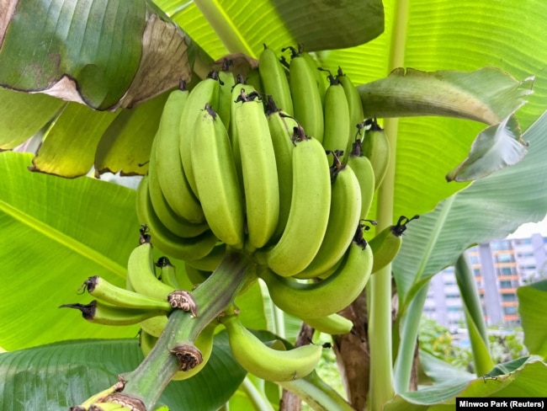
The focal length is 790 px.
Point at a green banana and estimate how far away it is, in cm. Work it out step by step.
Pixel: (257, 169)
Endpoints: (251, 93), (264, 243)
Apparent span = √((264 − 251)² + (243 − 93)²) = 151 px
Real span ≈ 16.6 cm
Distance from the camera = focal length × real span / apparent span = 790 × 16.6 / 151 = 86.8 cm
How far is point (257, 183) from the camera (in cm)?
87.4
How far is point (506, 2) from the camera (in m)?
1.184
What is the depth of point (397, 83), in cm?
104.5
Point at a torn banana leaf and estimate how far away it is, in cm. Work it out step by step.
Pixel: (459, 103)
Endpoints: (363, 84), (521, 131)
Apparent span = √((521 − 363)² + (131 − 84)²) = 165 px
Real span ≈ 20.3 cm
Distance from the camera = focal length × real span / apparent span = 790 × 20.3 / 165 = 97.2 cm
